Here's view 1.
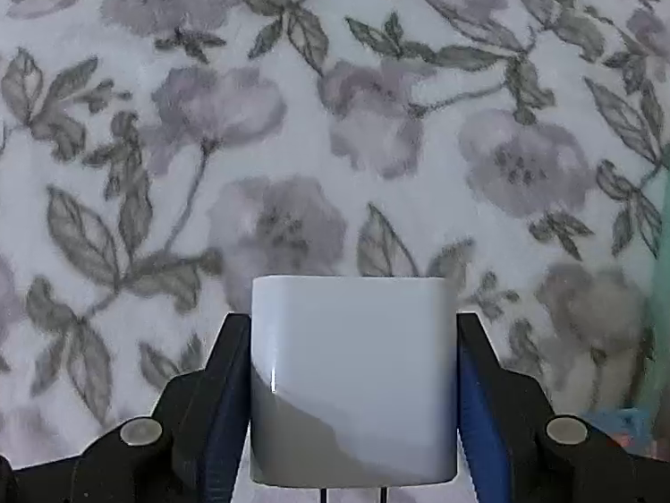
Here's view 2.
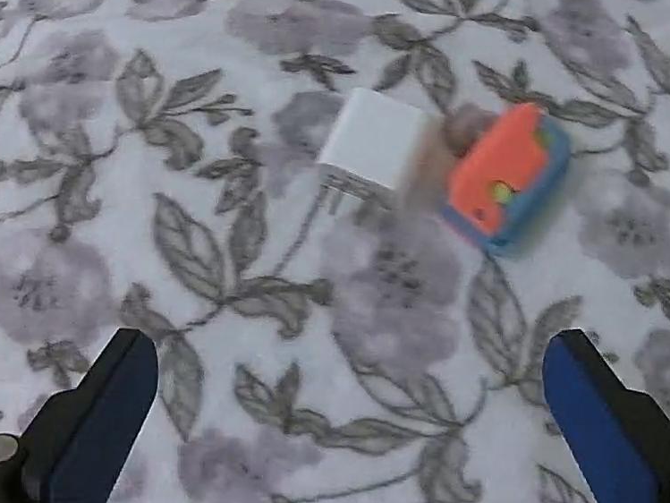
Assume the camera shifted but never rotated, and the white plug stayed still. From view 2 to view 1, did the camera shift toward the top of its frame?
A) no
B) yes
B
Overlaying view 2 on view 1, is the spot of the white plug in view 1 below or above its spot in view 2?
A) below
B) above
A
